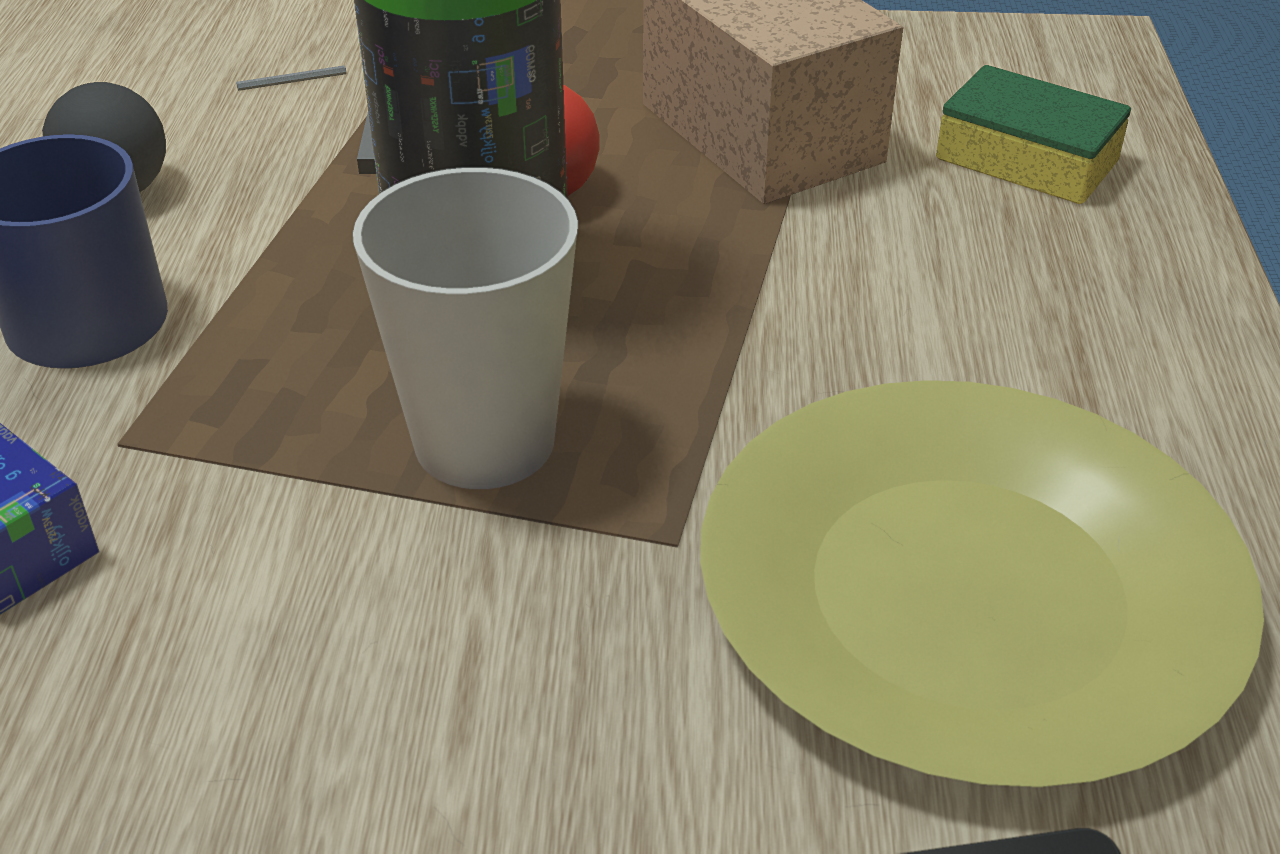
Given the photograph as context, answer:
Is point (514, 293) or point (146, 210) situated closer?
point (514, 293)

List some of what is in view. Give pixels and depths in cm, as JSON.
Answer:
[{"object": "sponge", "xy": [1032, 133], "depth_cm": 78.8}, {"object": "box", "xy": [774, 86], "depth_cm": 74.9}]

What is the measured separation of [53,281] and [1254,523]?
518mm

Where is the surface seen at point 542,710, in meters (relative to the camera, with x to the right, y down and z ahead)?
(-0.035, 0.102, 0.548)

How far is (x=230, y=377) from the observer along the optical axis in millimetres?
687

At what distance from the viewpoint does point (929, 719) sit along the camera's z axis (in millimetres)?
534

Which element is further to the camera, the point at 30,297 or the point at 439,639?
the point at 30,297

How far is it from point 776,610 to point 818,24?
34.3 cm

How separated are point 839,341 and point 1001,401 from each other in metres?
0.091

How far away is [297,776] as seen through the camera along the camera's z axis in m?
0.527

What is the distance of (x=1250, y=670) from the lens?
1.758 ft

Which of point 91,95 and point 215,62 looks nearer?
point 91,95

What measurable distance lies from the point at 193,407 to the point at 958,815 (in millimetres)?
370

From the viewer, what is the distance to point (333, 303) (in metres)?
0.729

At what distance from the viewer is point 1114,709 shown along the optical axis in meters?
0.536

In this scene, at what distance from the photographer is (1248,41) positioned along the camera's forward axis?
2788mm

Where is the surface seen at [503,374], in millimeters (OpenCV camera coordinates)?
(-53, -20, 585)

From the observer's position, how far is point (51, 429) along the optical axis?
2.174ft
